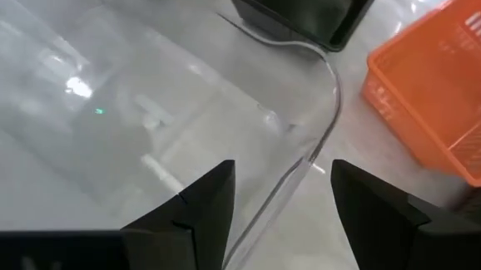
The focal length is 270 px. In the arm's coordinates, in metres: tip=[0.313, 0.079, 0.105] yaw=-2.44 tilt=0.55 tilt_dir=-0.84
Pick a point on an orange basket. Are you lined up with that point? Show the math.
Orange basket: pixel (448, 88)
Spot straight below the gripper: (279, 181)
Error right in the image ≈ 0.155 m
Error up in the image ≈ 0.085 m
Image right, in the arm's axes = (cos(yaw), sin(yaw)) = (cos(-2.44), sin(-2.44)) = (-0.764, -0.645)
Image up, in the arm's axes = (-sin(yaw), cos(yaw)) = (0.645, -0.764)
Move = error right · image right + error up · image up = 0.155 · (-0.764, -0.645) + 0.085 · (0.645, -0.764) = (-0.064, -0.165) m
Goal = tip + move = (0.313, 0.079) + (-0.064, -0.165) = (0.249, -0.086) m
Length of the move = √((-0.064)² + (-0.165)²) = 0.177 m
Lined up (within 0.02 m)? 0.177 ≥ 0.02, so no
